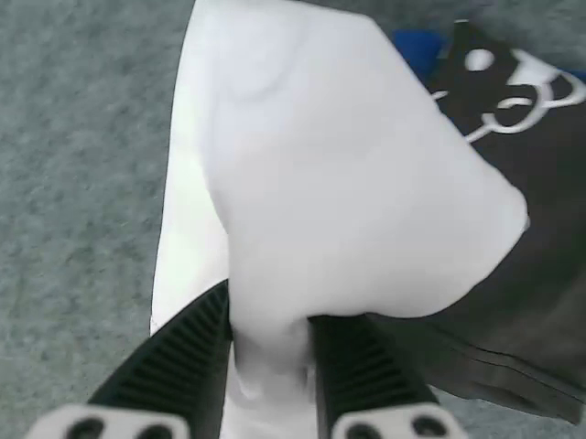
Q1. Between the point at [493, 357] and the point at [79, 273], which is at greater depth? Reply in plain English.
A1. The point at [79, 273] is the more distant one.

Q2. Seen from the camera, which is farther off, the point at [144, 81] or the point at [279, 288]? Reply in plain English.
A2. The point at [144, 81] is the more distant one.

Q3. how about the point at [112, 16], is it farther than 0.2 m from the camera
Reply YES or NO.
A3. YES

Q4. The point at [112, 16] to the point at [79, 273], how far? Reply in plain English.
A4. That's roughly 0.156 m.

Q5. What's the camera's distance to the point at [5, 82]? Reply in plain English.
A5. About 0.246 m.

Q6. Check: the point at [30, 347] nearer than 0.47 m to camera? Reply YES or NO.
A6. YES

